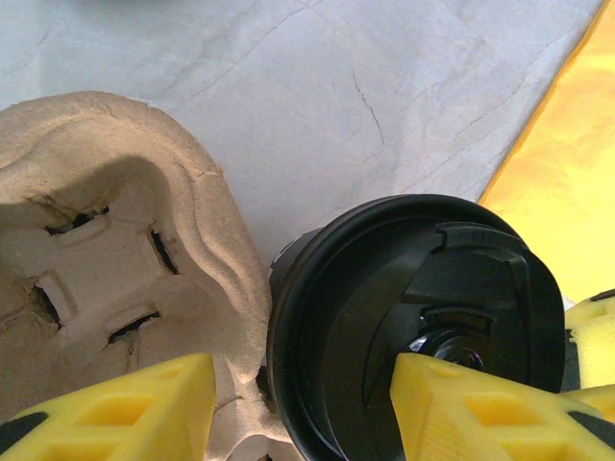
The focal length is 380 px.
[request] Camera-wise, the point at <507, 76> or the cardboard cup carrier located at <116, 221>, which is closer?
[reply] Looks like the cardboard cup carrier located at <116, 221>.
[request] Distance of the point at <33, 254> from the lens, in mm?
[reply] Its depth is about 137mm.
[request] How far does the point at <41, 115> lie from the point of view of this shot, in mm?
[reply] I'd estimate 101mm.
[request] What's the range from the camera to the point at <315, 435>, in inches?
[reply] The camera is 3.8in from the point at <315, 435>.
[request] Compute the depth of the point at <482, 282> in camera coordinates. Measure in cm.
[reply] It's about 9.5cm away.
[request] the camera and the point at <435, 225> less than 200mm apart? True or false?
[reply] True
